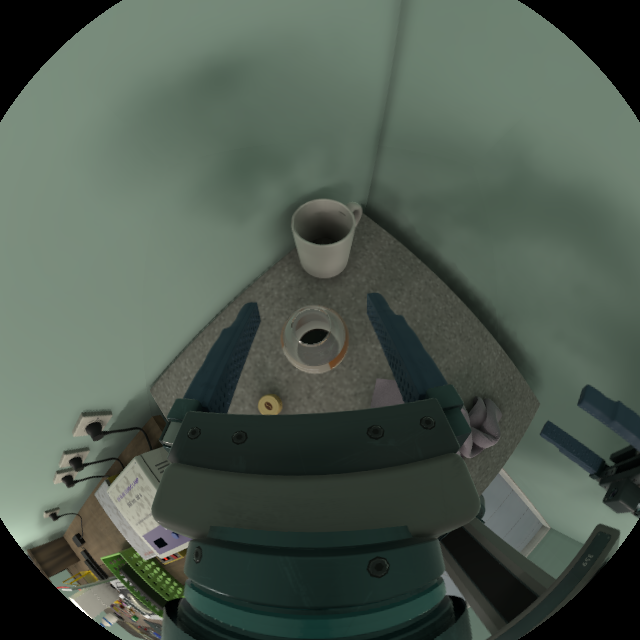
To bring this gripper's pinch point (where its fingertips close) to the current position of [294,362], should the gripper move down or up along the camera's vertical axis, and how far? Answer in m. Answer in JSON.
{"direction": "down", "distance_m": 0.045}

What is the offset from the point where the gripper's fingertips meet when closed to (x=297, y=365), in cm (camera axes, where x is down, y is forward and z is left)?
(4.7, 1.8, 1.3)

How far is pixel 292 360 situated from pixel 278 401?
0.132m

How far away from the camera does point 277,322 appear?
0.329 m

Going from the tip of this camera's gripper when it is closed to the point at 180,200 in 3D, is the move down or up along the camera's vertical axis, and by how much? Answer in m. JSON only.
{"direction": "up", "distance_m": 0.096}

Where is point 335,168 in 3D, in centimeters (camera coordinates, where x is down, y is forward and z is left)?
(-21.6, 27.3, -2.2)

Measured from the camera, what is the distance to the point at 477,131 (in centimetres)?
15.2

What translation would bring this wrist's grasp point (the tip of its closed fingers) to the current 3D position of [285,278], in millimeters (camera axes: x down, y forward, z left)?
(-55, 178, 48)

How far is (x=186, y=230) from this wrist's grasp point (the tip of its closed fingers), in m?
0.149

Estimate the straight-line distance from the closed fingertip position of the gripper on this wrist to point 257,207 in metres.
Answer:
0.155

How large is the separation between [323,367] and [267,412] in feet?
0.494

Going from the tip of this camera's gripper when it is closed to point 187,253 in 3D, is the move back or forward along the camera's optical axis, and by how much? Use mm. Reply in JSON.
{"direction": "forward", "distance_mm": 39}

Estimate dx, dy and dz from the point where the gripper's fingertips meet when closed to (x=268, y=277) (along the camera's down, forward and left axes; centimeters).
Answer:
(-5.8, 18.0, 7.6)

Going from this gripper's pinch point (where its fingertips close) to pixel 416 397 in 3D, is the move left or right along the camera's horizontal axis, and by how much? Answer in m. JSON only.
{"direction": "right", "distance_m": 0.043}

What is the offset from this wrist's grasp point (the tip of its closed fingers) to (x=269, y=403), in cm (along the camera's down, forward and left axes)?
(12.1, 11.7, 6.2)

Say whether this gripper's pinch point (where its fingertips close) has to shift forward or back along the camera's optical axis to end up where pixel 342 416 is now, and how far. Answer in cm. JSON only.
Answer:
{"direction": "back", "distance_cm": 10.8}

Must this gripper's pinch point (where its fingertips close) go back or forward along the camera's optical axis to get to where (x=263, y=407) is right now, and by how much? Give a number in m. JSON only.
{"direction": "forward", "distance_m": 0.116}

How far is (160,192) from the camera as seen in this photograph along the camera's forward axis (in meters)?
0.132

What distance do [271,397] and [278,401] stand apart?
11 mm

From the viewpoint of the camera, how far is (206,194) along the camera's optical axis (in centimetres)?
17.1
